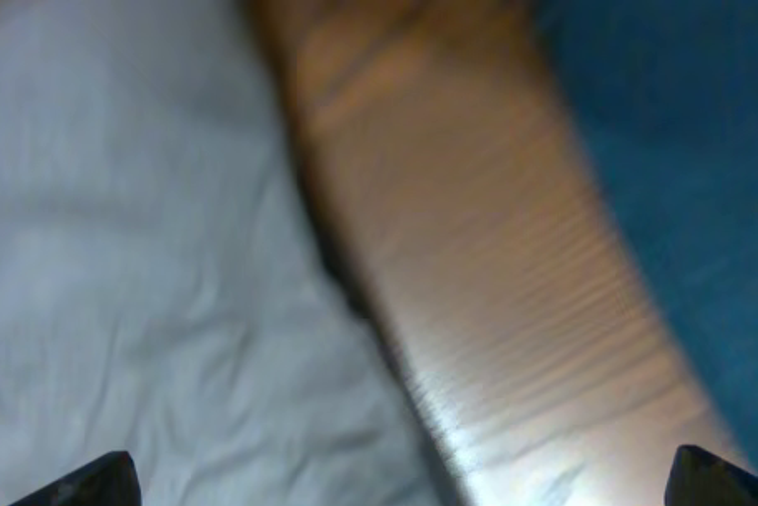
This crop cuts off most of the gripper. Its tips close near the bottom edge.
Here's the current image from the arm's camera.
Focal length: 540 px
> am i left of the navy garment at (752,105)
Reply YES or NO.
YES
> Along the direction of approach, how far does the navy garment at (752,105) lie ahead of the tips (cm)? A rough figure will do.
Estimated 13cm.
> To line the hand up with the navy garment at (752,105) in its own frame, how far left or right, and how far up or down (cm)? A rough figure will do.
Shift 13cm to the right and 5cm up.
